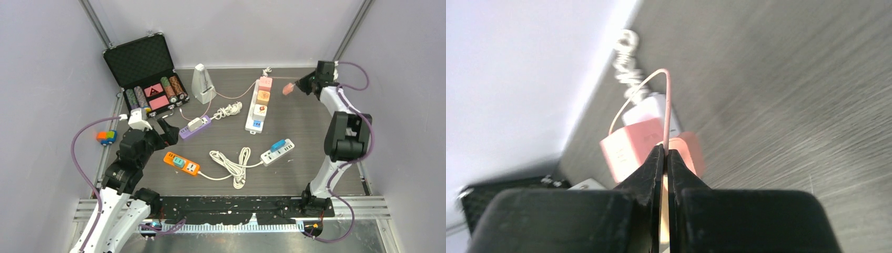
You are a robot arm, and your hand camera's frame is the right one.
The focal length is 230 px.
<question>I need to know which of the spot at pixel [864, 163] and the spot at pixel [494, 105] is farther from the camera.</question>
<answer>the spot at pixel [494, 105]</answer>
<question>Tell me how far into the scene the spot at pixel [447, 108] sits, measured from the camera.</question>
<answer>34.6 cm</answer>
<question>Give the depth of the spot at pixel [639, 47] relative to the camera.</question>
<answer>33.3 cm</answer>
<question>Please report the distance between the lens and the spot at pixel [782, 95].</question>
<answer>21.5 cm</answer>
